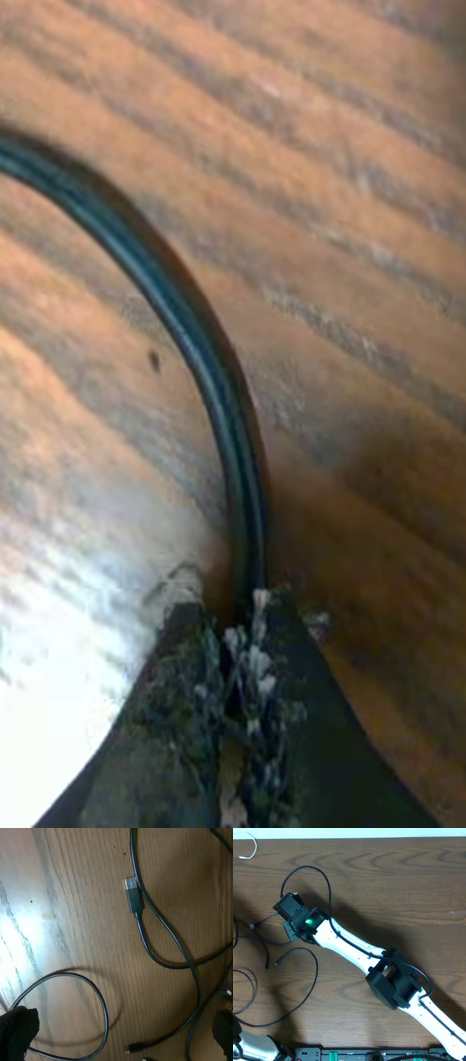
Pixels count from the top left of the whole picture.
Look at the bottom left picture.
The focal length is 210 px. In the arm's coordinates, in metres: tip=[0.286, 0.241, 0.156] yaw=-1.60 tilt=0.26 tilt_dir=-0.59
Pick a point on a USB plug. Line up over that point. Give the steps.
USB plug: at (133, 893)
Spot straight below the gripper: (106, 940)
Offset right in the image ~ 0.030 m
Offset up in the image ~ 0.057 m
Image right, in the arm's axes = (cos(yaw), sin(yaw)) = (cos(-1.60), sin(-1.60)) = (-0.029, -1.000)
Image up, in the arm's axes = (-sin(yaw), cos(yaw)) = (1.000, -0.029)
Move = offset right * image right + offset up * image up = 0.030 * (-0.029, -1.000) + 0.057 * (1.000, -0.029) = (0.056, -0.032) m
New position = tip + move = (0.286, 0.241) + (0.056, -0.032) = (0.342, 0.209) m
Length of the move = sqrt(0.056**2 + (-0.032)**2) = 0.064 m
Lined up to begin with (within 0.02 m)? 0.064 >= 0.02, so no
